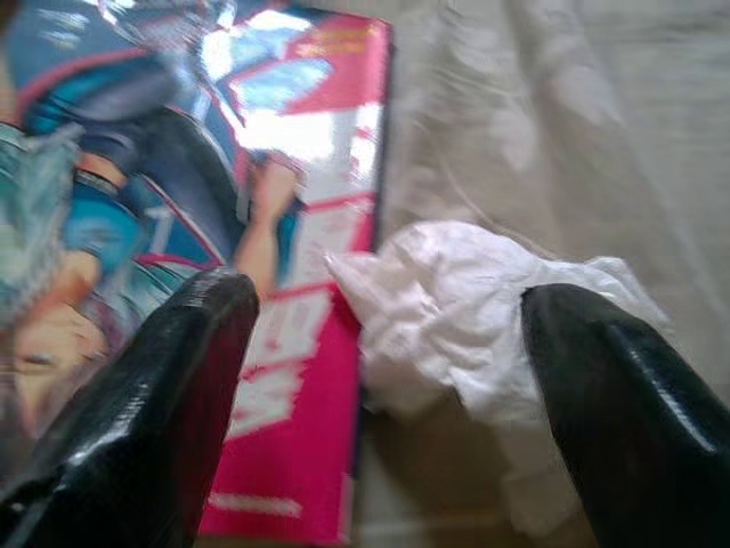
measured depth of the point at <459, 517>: 13 centimetres
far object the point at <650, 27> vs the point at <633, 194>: the point at <650, 27>
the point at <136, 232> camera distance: 16 centimetres
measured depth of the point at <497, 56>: 22 centimetres
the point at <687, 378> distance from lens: 6 centimetres
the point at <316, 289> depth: 16 centimetres
